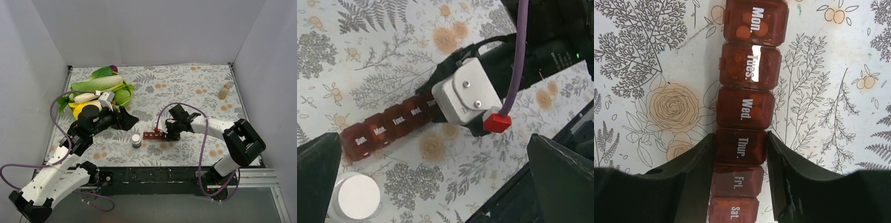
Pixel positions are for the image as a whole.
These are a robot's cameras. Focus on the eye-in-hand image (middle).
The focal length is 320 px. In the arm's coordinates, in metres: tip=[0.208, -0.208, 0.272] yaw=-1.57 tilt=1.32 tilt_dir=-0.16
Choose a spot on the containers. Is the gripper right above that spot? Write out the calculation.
Containers: at (386, 131)
Spot straight below the gripper: (311, 195)
Gap right in the picture ≈ 0.068 m
Gap up in the picture ≈ 0.076 m
Picture right, in the arm's axes = (cos(yaw), sin(yaw)) = (cos(-1.57), sin(-1.57)) = (0.001, -1.000)
Picture up, in the arm's axes = (-sin(yaw), cos(yaw)) = (1.000, 0.001)
Move = gap right * picture right + gap up * picture up = 0.068 * (0.001, -1.000) + 0.076 * (1.000, 0.001) = (0.076, -0.068) m
New position = tip + move = (0.208, -0.208) + (0.076, -0.068) = (0.284, -0.276) m
Length of the move = sqrt(0.076^2 + (-0.068)^2) = 0.102 m
Lined up (within 0.02 m)? 0.102 >= 0.02, so no
